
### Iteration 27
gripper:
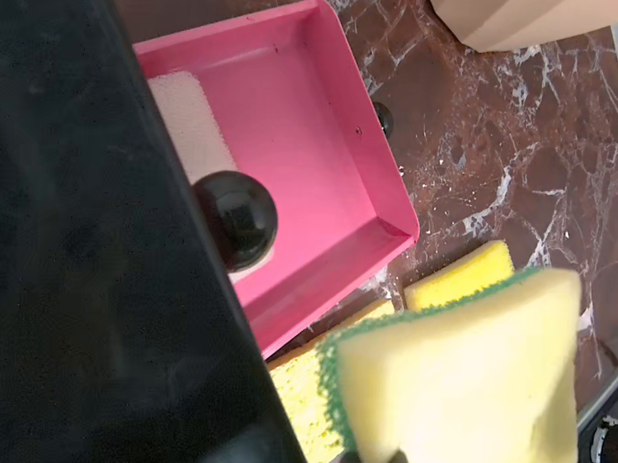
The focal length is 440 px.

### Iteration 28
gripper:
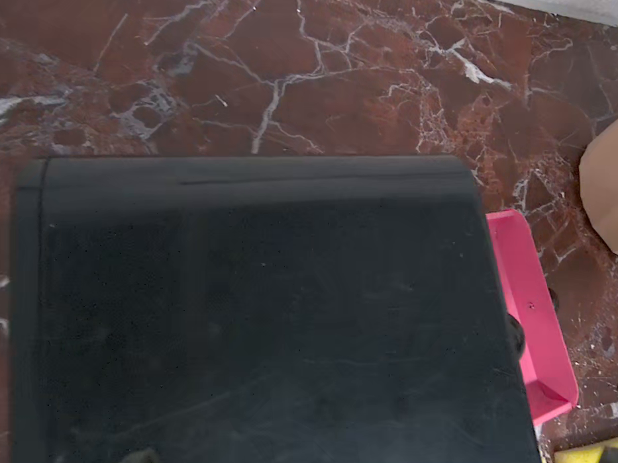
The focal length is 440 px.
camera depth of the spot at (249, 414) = 16 cm
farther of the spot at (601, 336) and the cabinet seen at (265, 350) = the spot at (601, 336)
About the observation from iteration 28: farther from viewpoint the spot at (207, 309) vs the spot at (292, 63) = the spot at (292, 63)
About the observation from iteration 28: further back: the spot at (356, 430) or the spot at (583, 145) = the spot at (583, 145)
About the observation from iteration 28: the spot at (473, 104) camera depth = 47 cm
